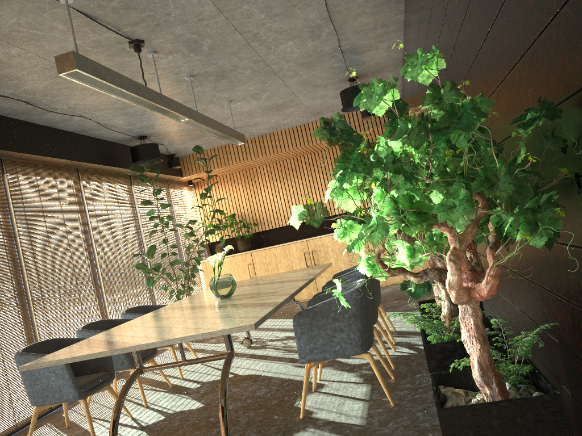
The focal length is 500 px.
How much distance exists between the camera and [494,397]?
1473 millimetres

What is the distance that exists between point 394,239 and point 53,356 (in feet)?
9.23

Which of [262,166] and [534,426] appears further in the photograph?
[262,166]

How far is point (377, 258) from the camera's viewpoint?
7.12ft

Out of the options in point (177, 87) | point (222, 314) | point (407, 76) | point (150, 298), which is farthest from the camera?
point (150, 298)

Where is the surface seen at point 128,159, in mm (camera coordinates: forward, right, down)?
(8442, -2718, -976)

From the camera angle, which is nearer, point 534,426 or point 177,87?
point 534,426

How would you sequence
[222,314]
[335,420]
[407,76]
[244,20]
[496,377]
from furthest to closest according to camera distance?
1. [244,20]
2. [222,314]
3. [335,420]
4. [407,76]
5. [496,377]

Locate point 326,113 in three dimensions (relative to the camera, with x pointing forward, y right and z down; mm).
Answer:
(9419, 664, -1949)

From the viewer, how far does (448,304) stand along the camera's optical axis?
219 cm

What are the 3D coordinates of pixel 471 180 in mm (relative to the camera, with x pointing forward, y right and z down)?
(1444, 517, -108)

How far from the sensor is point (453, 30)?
9.36 ft

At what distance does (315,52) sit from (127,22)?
2.42 meters

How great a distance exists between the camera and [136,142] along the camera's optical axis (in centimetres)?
843

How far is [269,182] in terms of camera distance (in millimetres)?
11274

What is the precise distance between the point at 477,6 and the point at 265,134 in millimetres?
8019

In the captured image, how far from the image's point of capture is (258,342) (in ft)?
24.0

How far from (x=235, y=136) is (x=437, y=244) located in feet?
18.0

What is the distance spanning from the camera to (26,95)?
539 centimetres

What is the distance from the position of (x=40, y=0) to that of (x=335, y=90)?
195 inches

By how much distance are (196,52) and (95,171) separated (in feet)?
11.4

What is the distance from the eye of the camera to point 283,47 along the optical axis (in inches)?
222
